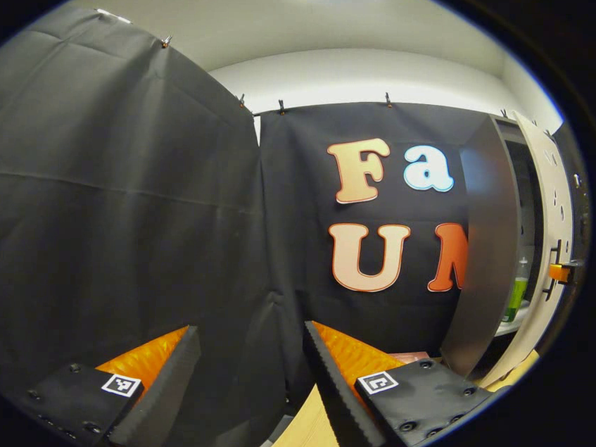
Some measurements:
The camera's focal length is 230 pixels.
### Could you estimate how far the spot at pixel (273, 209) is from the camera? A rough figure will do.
The spot at pixel (273, 209) sits about 101 centimeters away.

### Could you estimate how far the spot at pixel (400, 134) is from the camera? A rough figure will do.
The spot at pixel (400, 134) sits about 93 centimeters away.

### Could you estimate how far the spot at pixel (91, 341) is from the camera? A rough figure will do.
The spot at pixel (91, 341) sits about 22 centimeters away.

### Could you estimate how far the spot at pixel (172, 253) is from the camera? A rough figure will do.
The spot at pixel (172, 253) sits about 48 centimeters away.

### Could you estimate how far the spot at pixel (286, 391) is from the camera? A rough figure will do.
The spot at pixel (286, 391) sits about 100 centimeters away.

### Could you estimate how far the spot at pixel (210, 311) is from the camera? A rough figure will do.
The spot at pixel (210, 311) sits about 59 centimeters away.

